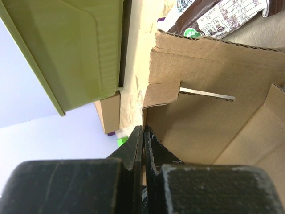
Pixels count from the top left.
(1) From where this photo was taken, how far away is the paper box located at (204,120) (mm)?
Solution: 133 millimeters
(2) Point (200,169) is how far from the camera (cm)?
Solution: 3.3 centimeters
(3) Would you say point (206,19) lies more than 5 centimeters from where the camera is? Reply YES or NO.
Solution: YES
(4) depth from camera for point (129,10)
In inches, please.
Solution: 11.0 inches
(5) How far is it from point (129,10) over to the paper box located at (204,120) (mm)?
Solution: 235 millimeters
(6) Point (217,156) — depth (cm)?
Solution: 17.1 centimeters
